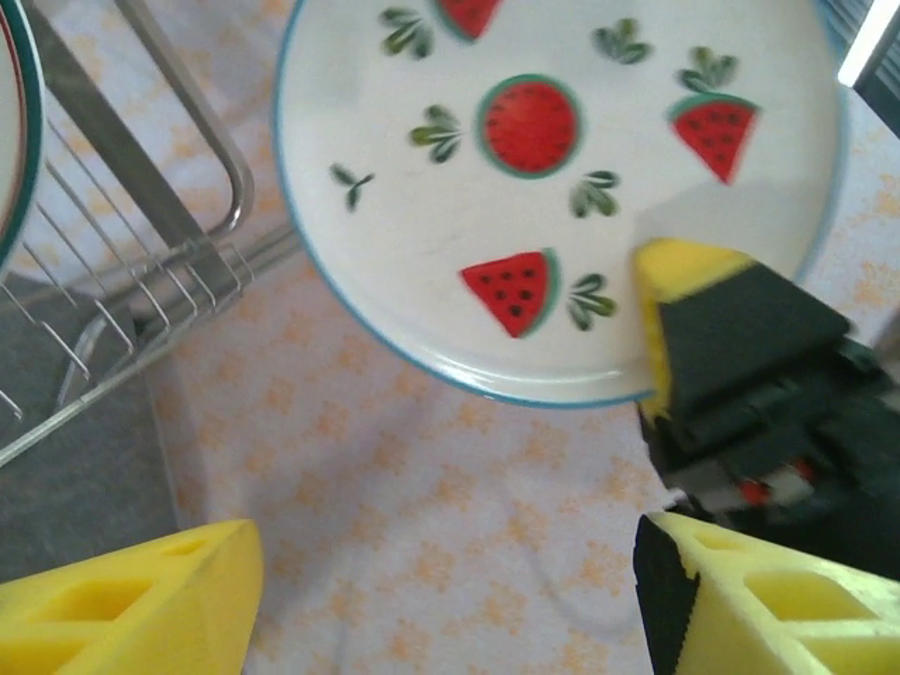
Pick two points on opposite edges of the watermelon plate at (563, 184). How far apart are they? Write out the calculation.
Real size ≈ 19.5 cm
Opposite edges: (288, 203), (830, 203)
Apparent size = 830 − 288 = 542 px
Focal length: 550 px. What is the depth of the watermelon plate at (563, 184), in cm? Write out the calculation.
Distance = focal length × real size / apparent size = 550 × 19.5 / 542 = 19.8 cm
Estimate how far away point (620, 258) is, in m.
0.206
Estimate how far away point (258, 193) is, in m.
0.712
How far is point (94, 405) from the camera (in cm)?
67.3
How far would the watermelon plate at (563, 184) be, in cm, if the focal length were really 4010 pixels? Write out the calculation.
Distance = focal length × real size / apparent size = 4010 × 19.5 / 542 = 144.3 cm
